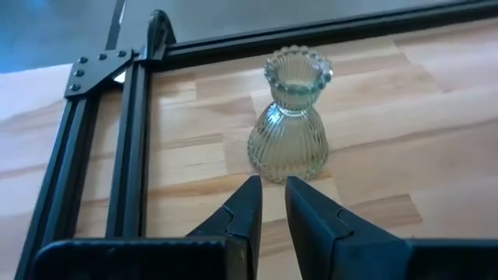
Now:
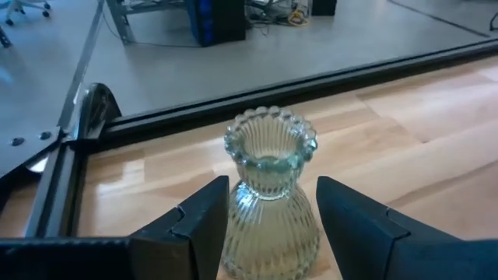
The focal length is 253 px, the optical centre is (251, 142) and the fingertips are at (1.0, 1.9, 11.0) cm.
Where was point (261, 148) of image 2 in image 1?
[291, 77]
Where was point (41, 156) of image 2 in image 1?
[121, 70]
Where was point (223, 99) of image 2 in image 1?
[265, 34]
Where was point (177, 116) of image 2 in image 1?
[224, 46]
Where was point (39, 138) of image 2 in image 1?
[117, 56]
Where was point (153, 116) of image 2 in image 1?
[204, 44]
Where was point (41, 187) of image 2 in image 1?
[124, 95]
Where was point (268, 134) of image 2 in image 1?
[297, 68]
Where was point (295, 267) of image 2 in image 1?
[304, 171]
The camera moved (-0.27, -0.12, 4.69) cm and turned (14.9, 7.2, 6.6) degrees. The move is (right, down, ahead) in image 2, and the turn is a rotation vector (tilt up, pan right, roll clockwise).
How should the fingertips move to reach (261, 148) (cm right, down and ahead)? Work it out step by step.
Match in image 1: (291, 77)
Lens distortion: small
Without the rotation = (291, 77) rotated by (-14.9, -7.2, -6.6) degrees = (254, 142)
Parallax in x = 254 - 261 = -7 px, too small to triangulate
Depth ≈ 11.1 cm
Right of the camera = (x - centre x) * depth / focal length = (261 - 251) * 11.1 / 253 = 0.4 cm
Down from the camera = (y - centre y) * depth / focal length = (148 - 142) * 11.1 / 253 = 0.3 cm
Offset = (right, down, depth) - fingertips = (0.4, 0.3, 11.1) - (1.0, 1.9, 11.0) = (-0.6, -1.6, 0.1) cm
Is that point where the fingertips would close? maybe
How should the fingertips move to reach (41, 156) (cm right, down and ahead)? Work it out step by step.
Match in image 1: (121, 70)
Lens distortion: small
Without the rotation = (121, 70) rotated by (-14.9, -7.2, -6.6) degrees = (79, 153)
Parallax in x = 79 - 41 = 38 px
Pixels from centre = 79 - 251 = -172 px
Depth = (focal length * move right - pixels from centre * move ahead) / parallax = (253 * (-0.27) - (-172) * 4.69) / 38 = (-68.31 - (-806.68)) / 38 = 738.37 / 38 = 19.4 cm
Right of the camera ≈ -16.3 cm
Down from the camera ≈ 1.1 cm
Offset = (right, down, depth) - fingertips = (-16.3, 1.1, 19.4) - (1.0, 1.9, 11.0) = (-17.3, -0.8, 8.4) cm
Is that point where the fingertips would close? no
